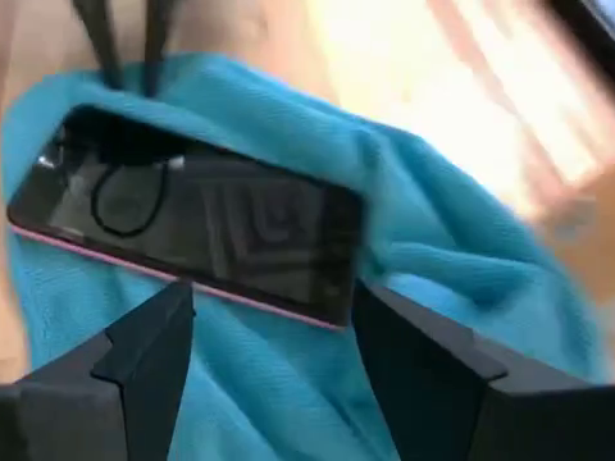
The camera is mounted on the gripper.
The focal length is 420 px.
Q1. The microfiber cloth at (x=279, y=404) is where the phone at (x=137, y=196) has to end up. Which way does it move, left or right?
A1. right

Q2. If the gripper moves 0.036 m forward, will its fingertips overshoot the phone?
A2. no

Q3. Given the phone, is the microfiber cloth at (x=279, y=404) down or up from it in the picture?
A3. down

